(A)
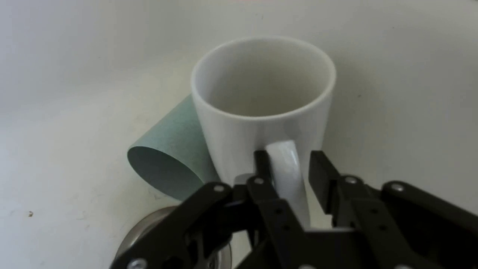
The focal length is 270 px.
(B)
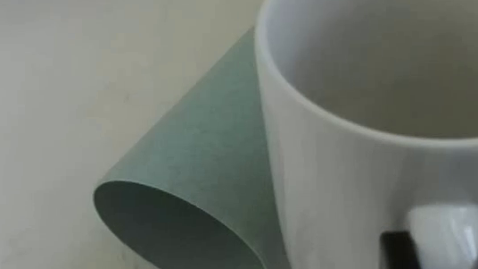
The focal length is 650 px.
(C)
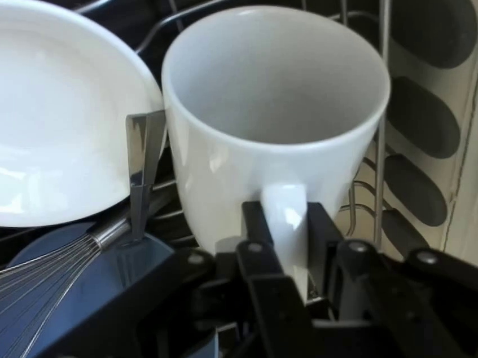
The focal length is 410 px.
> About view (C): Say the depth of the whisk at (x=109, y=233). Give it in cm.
25.8 cm
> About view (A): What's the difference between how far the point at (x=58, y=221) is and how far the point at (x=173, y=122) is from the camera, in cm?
4.5 cm
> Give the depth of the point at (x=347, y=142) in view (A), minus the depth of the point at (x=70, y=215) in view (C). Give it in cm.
5.3 cm
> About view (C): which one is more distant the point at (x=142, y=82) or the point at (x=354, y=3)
the point at (x=354, y=3)
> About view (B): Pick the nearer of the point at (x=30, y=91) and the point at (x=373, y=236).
the point at (x=373, y=236)
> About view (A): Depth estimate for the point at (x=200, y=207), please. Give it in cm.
10.6 cm
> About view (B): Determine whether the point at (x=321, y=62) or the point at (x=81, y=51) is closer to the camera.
the point at (x=321, y=62)
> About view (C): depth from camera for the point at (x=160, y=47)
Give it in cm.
24.5 cm
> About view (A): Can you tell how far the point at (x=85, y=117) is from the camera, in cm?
35.4 cm
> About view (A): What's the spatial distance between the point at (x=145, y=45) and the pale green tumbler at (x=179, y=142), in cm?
22.7 cm
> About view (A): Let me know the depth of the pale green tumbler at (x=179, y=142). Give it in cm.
21.7 cm
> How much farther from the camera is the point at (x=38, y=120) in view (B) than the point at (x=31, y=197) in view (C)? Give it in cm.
16.4 cm
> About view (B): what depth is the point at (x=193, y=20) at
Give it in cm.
41.2 cm
